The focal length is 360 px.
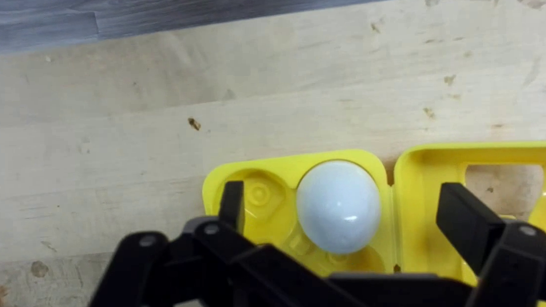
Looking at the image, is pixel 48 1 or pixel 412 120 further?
pixel 48 1

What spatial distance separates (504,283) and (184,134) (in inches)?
7.23

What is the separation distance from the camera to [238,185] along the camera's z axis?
14.6 centimetres

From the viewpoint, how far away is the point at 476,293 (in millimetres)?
79

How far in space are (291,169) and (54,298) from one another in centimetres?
19.8

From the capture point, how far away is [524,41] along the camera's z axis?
0.205 meters

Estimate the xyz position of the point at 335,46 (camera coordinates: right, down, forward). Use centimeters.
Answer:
(3.6, -6.3, 21.1)

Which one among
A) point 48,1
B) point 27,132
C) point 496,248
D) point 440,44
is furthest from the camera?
point 48,1

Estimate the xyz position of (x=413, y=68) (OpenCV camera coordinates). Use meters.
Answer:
(0.082, -0.050, 0.211)

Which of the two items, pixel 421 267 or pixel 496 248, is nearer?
pixel 496 248

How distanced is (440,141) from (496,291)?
15.1cm

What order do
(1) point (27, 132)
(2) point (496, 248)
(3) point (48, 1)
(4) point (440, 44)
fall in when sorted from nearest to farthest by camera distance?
(2) point (496, 248) → (4) point (440, 44) → (1) point (27, 132) → (3) point (48, 1)

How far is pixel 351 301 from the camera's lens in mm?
76

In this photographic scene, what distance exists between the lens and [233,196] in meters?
0.138

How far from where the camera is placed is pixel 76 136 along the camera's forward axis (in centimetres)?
23.0

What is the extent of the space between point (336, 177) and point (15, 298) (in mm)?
245

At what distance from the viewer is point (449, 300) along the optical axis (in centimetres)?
8.8

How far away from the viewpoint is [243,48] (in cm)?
21.4

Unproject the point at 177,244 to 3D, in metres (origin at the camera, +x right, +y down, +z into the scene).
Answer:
(-0.030, 0.029, 0.114)

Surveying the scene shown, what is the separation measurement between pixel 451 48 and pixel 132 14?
111.5 cm

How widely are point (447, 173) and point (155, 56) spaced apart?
0.613ft

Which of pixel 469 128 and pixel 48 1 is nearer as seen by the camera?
pixel 469 128

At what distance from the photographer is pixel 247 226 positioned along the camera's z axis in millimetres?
224
